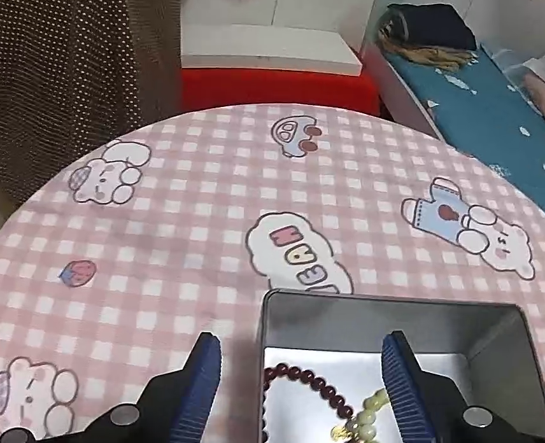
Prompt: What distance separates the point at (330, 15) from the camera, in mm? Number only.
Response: 1405

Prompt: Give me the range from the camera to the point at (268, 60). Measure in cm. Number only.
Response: 122.0

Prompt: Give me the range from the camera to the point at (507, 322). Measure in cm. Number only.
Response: 19.3

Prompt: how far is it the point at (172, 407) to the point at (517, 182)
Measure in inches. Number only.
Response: 41.3

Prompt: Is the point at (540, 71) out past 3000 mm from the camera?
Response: No.

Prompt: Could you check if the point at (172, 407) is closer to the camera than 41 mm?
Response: No.

